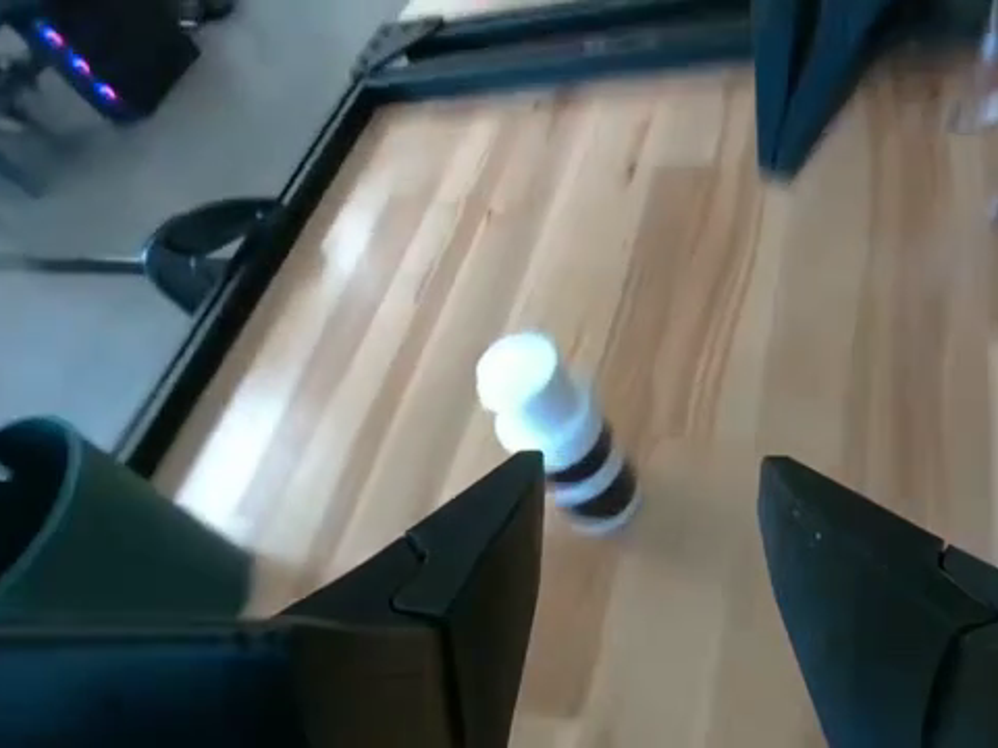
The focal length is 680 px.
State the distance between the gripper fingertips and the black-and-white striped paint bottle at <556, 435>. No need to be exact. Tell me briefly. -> The gap is 4 inches.
